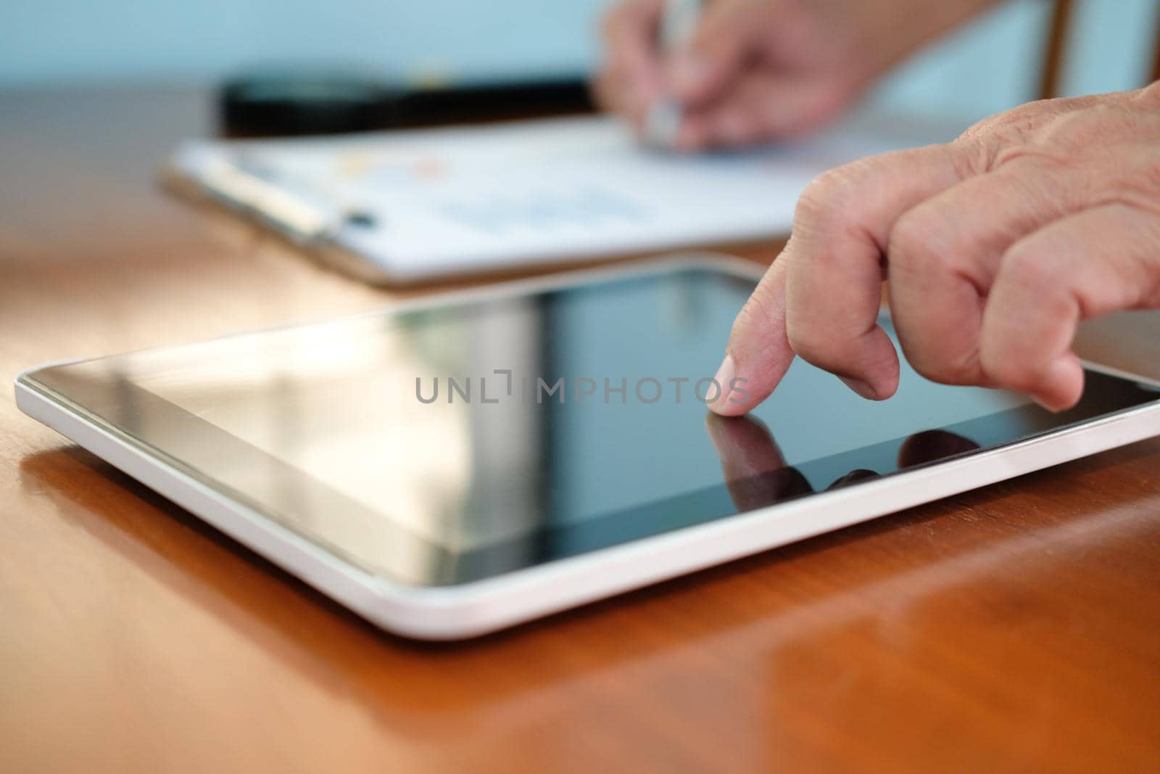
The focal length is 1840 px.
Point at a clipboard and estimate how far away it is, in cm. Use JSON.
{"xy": [514, 191], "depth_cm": 67.5}
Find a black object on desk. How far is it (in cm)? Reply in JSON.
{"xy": [380, 102], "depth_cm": 86.2}
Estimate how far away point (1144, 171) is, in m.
0.361
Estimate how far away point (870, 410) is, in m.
0.401
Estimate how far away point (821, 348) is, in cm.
37.9
